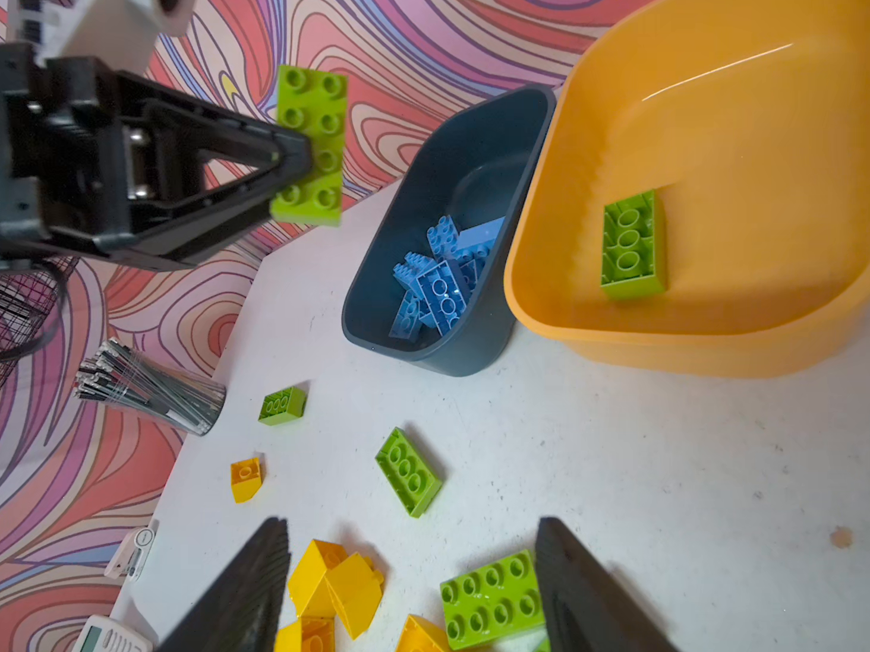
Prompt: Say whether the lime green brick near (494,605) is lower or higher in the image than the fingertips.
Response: lower

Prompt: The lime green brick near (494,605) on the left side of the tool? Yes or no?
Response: no

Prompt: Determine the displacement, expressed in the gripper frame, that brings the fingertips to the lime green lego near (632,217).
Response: right 0.156 m, up 0.020 m, forward 0.202 m

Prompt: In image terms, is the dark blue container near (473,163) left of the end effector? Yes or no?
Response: no

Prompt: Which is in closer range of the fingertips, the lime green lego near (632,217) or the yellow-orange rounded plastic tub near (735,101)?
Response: the lime green lego

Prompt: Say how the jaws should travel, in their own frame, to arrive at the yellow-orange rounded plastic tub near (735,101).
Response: right 0.229 m, up 0.085 m, forward 0.239 m

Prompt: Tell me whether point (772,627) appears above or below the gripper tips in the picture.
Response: below

